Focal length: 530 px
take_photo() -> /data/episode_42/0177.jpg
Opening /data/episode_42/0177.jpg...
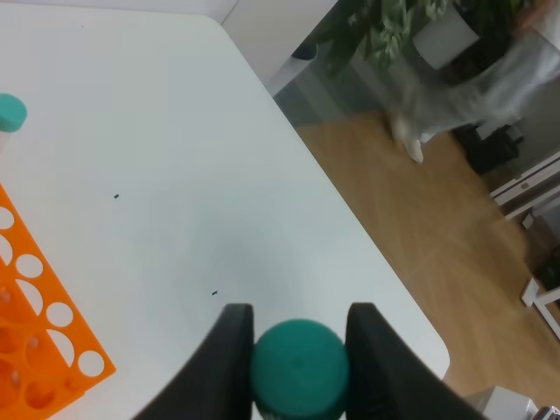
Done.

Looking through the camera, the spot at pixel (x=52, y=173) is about thirty-five centimetres away.
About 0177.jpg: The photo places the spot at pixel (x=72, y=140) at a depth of thirty-eight centimetres.
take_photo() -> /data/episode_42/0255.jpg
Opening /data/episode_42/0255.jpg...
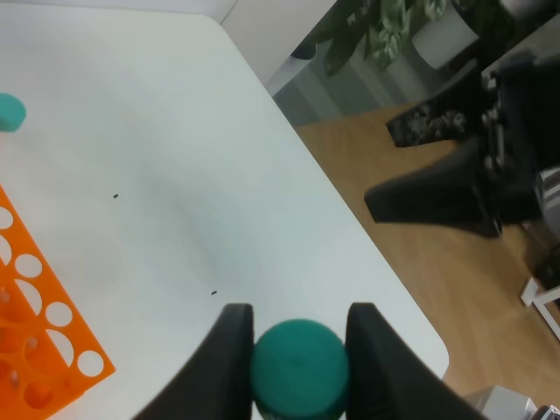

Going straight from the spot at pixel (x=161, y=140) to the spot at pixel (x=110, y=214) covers nine centimetres.
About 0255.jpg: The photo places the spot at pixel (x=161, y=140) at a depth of forty-three centimetres.
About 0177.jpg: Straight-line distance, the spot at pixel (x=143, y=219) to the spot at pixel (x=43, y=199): seven centimetres.
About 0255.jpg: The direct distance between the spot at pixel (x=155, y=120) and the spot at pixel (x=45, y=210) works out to thirteen centimetres.
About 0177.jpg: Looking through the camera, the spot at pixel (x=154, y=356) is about thirty-three centimetres away.
